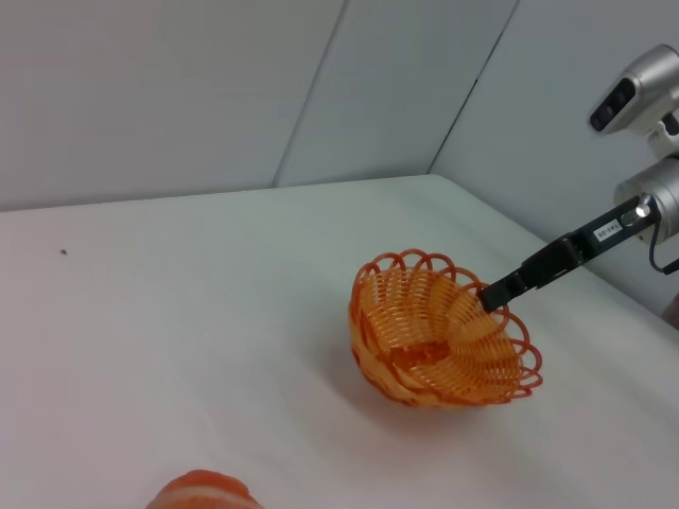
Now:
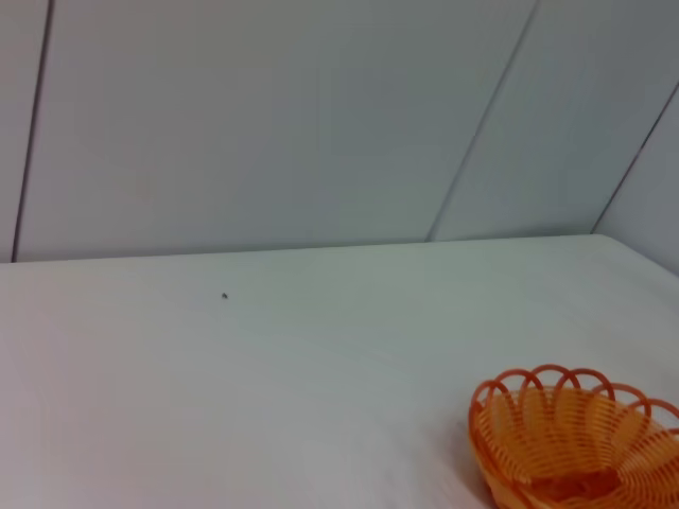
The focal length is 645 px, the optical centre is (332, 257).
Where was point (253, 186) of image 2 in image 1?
[87, 138]
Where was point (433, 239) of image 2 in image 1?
[279, 184]
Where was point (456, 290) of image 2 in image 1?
[299, 233]
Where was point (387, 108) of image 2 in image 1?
[224, 60]
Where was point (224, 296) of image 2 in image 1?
[62, 251]
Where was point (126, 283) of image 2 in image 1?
out of view
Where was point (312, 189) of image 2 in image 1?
[151, 140]
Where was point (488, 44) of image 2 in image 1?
out of view
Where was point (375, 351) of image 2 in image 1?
[217, 298]
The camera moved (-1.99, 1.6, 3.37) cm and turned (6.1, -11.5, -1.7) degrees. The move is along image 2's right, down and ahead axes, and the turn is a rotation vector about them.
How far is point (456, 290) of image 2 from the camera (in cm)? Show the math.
Match in image 1: (299, 233)
Lens distortion: small
With the camera's turn undone = (299, 233) rotated by (-6.1, 11.5, 1.7) degrees = (429, 303)
Disparity in x = 429 − 456 = -27 px
Pixels from centre = 429 − 332 = 97 px
Depth = (focal length × move right − pixels from centre × move ahead) ÷ disparity = (645 × (-1.99) − 97 × 3.37) ÷ (-27) = (-1283.55 − 326.89) ÷ (-27) = -1610.44 ÷ (-27) = 59.6 cm
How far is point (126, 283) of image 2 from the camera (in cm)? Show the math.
Match in image 1: out of view, so can't triangulate
Depth ≈ 43.9 cm
